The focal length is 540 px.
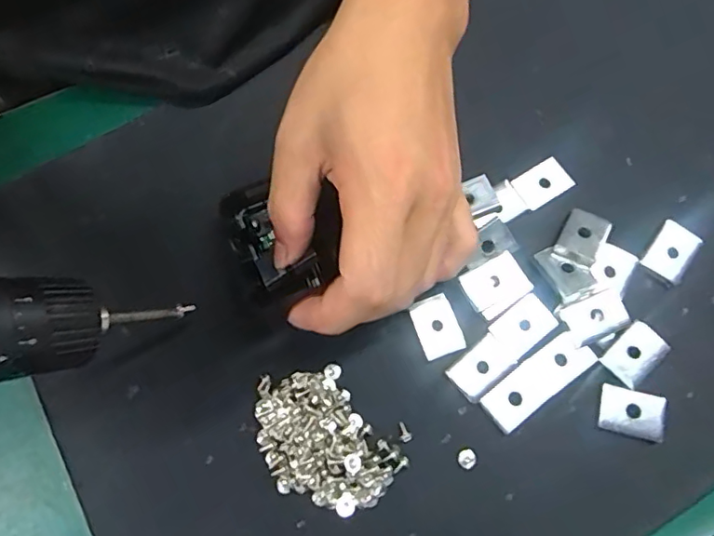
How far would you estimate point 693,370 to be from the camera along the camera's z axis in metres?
0.258

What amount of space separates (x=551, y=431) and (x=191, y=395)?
168mm

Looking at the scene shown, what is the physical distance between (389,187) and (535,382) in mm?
122

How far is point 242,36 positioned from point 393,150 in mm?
149

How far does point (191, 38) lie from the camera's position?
28.6 cm

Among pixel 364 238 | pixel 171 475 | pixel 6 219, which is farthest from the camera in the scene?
pixel 6 219

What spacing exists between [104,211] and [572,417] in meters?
0.253

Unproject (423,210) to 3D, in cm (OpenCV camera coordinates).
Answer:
(2.5, -2.2, 20.7)

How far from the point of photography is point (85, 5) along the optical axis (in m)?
0.252

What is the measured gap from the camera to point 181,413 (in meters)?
0.253

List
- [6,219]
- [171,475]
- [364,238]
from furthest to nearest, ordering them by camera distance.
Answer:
[6,219]
[171,475]
[364,238]

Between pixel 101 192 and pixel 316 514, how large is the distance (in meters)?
0.196

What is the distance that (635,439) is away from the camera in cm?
24.8

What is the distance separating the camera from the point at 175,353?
0.260m

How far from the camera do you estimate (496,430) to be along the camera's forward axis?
0.817ft

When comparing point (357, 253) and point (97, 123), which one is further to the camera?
point (97, 123)

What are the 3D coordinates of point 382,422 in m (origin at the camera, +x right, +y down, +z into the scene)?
(0.011, 0.071, 0.250)

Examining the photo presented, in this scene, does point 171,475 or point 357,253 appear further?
point 171,475

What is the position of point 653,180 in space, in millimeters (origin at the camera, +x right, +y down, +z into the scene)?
(153, -45, 285)

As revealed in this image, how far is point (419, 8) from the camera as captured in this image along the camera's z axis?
21.7 cm

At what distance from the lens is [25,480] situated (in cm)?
25.0

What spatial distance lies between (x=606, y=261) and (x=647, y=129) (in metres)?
0.088
